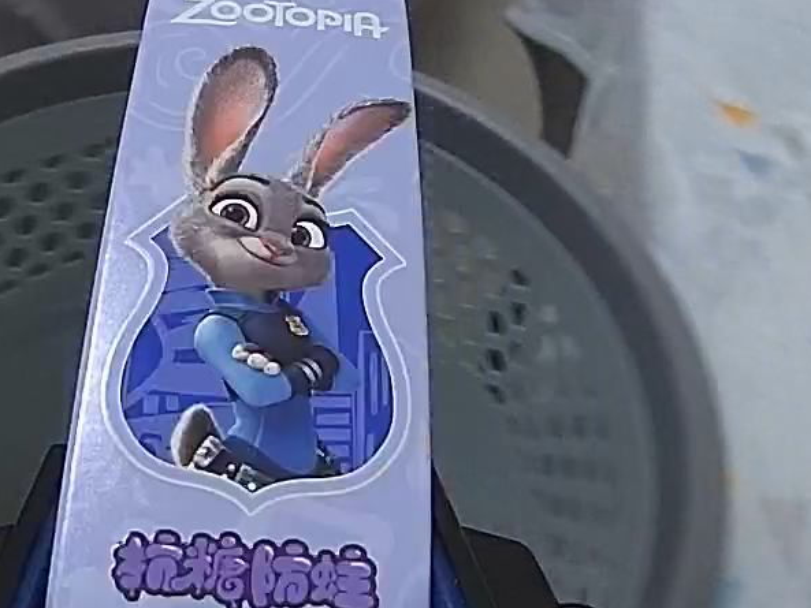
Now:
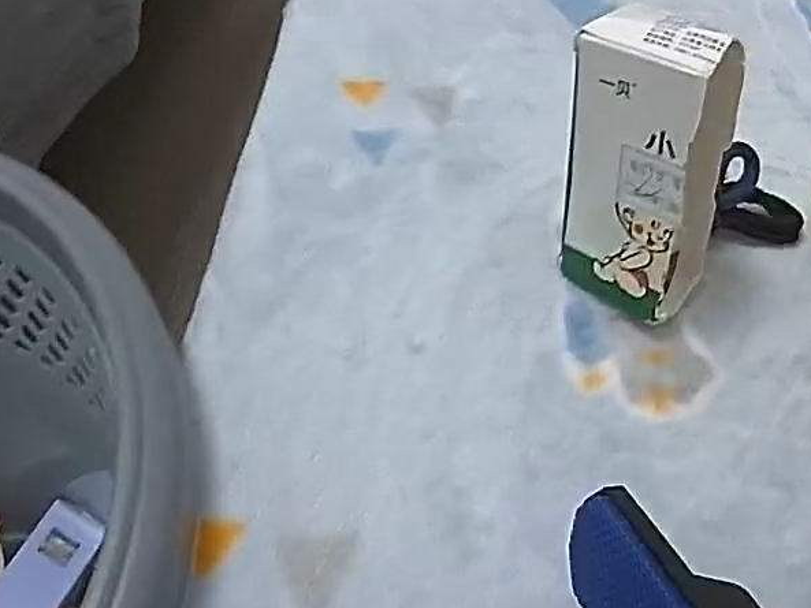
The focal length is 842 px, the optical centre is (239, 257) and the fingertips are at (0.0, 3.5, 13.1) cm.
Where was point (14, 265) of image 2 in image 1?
[456, 207]
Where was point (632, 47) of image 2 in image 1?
out of view
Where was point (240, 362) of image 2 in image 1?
[710, 334]
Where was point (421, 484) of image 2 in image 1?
out of view
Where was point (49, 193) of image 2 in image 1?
[531, 143]
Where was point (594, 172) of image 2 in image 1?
out of view
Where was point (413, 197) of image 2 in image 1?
[794, 219]
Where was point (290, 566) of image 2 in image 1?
[771, 525]
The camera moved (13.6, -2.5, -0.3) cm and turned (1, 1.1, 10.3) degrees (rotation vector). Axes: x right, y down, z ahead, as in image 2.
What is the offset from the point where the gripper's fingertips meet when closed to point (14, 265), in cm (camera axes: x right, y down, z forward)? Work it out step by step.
Match in image 1: (456, 207)
Lens distortion: small
Without the rotation = (456, 207) rotated by (-1, -1.1, -10.3) degrees = (428, 186)
Shift in x = 428 - 14 = 414 px
Pixels from centre = 428 - 239 = 189 px
Depth = (focal length * move right - pixels from centre * move ahead) / shift = (842 * 13.6 - 189 * (-0.3)) / 414 = (11451.2 - (-56.7)) / 414 = 11507.9 / 414 = 27.8 cm
Right of the camera: about -7.6 cm
Down from the camera: about 0.3 cm
Offset = (right, down, depth) - fingertips = (-7.6, 0.3, 27.8) - (0.0, 3.5, 13.1) = (-7.6, -3.2, 14.7) cm
Would the fingertips close on that exact spot? no
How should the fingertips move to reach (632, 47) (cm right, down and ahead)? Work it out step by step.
Match in image 1: out of view, so can't triangulate
Depth: about 18.4 cm
Right of the camera: about 9.5 cm
Down from the camera: about -5.1 cm
Offset = (right, down, depth) - fingertips = (9.5, -5.1, 18.4) - (0.0, 3.5, 13.1) = (9.5, -8.6, 5.3) cm
Would the fingertips close on that exact spot? no
